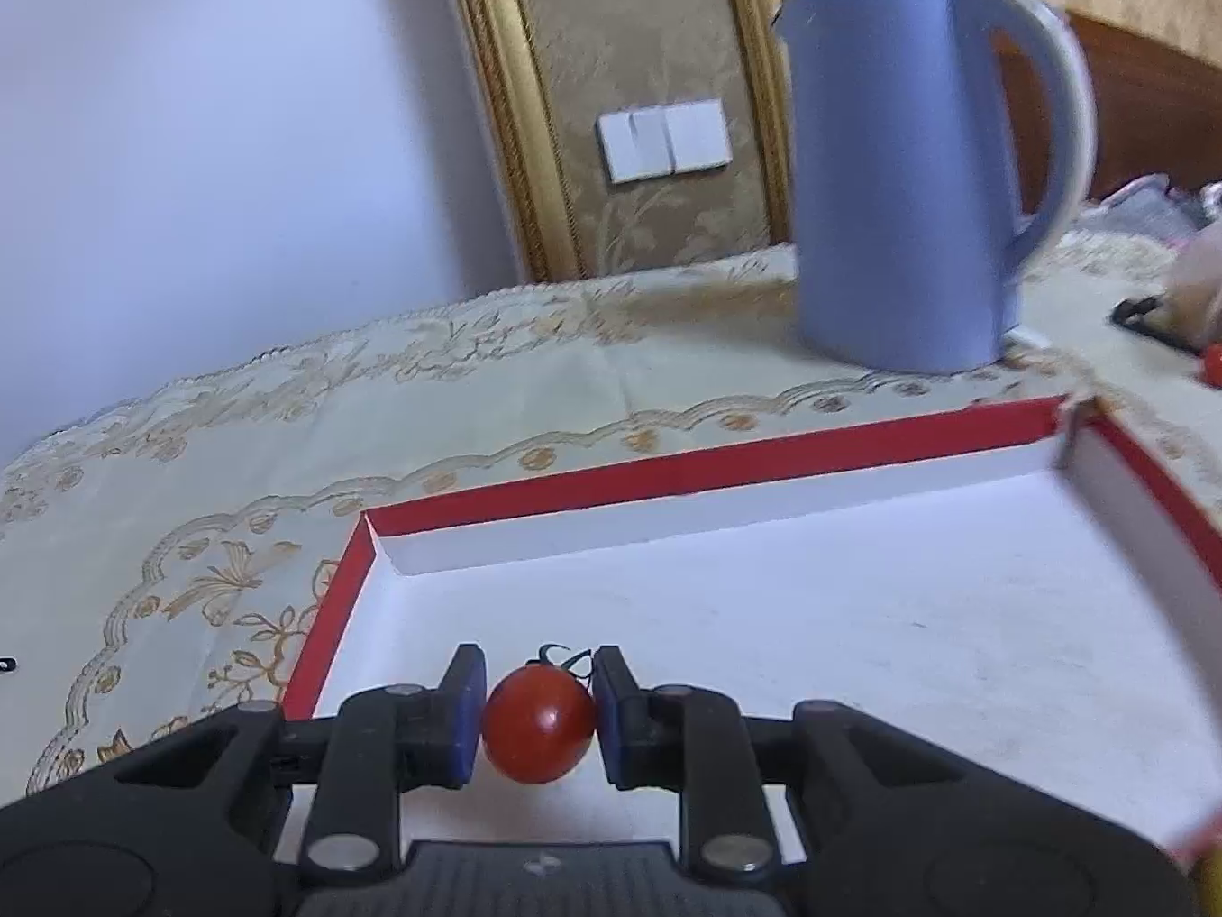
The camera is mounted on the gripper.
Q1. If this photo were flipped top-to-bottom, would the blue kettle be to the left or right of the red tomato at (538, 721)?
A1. right

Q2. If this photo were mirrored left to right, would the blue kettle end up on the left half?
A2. yes

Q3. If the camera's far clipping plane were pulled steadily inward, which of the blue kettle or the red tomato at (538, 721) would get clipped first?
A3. the blue kettle

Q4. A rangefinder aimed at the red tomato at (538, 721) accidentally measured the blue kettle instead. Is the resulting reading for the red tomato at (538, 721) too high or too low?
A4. too high

